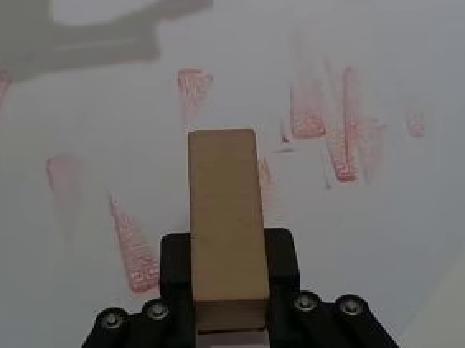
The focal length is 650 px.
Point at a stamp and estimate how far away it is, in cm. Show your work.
Location: (226, 213)
Edge pixels: (219, 131), (233, 332)
Apparent span = sqrt((233 - 219)^2 + (332 - 131)^2) = 201 px
Actual span: about 5.0 cm
Distance from the camera = focal length * actual span / apparent span = 650 * 5.0 / 201 = 16.2 cm
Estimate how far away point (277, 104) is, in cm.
22.8
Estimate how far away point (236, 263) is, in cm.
15.5
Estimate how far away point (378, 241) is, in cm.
20.2
